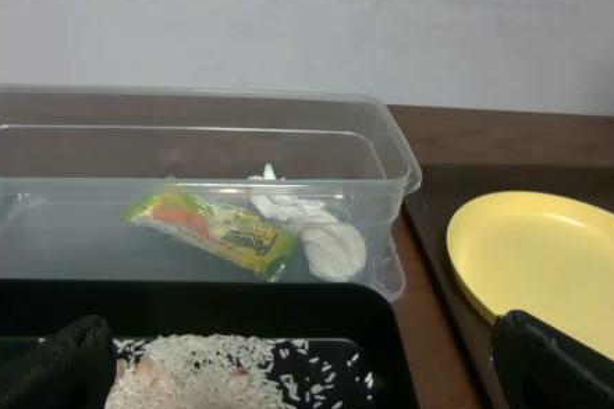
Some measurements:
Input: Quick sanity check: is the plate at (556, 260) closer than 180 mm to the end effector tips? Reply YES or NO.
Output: NO
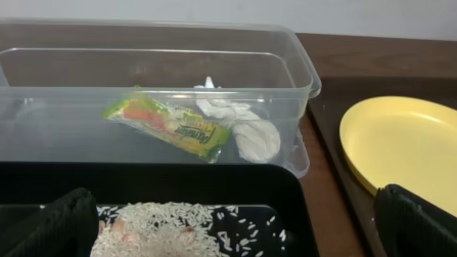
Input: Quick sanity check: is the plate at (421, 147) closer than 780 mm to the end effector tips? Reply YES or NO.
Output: YES
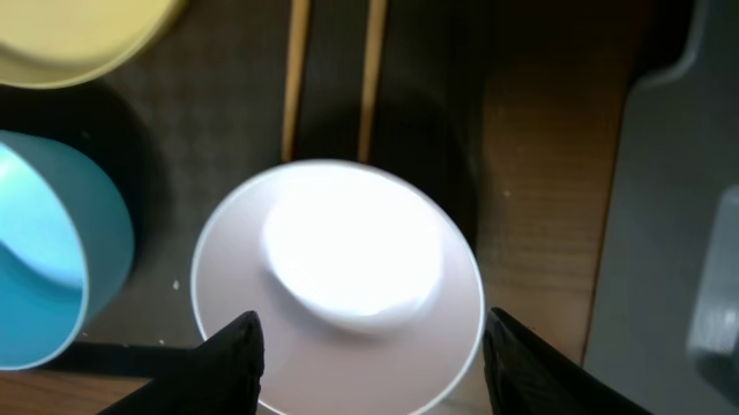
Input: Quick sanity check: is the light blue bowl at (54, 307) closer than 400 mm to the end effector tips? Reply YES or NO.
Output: YES
